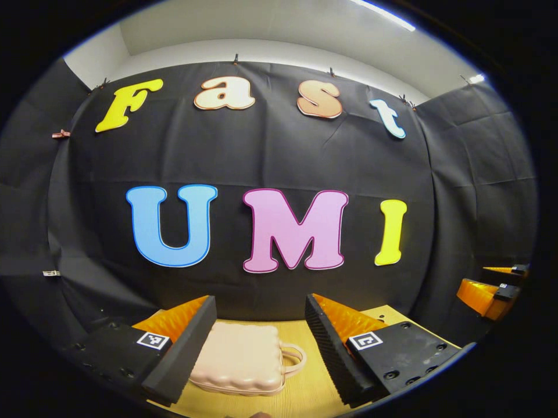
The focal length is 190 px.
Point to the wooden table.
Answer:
[308, 392]

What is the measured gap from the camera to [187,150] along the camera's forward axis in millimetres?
560

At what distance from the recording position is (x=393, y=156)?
2.231 ft

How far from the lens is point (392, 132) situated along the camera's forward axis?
27.20 inches

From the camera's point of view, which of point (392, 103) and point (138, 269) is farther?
point (392, 103)

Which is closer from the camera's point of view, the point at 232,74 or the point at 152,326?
the point at 152,326

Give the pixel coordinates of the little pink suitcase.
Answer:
[242,359]

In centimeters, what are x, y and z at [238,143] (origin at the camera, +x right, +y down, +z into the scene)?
(-13.5, -25.0, 58.8)

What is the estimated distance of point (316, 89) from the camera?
650 millimetres

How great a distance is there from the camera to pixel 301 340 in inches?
21.50

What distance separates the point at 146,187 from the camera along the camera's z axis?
0.527 metres

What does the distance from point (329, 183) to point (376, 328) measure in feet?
1.944

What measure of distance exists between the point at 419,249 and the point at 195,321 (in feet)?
3.191

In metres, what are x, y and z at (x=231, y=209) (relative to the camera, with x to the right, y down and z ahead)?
(-0.148, 0.003, 0.577)

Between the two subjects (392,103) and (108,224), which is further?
(392,103)

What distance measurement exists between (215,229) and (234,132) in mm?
378

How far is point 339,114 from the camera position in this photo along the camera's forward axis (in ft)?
2.149

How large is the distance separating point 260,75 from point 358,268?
0.990m

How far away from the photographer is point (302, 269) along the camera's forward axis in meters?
0.610
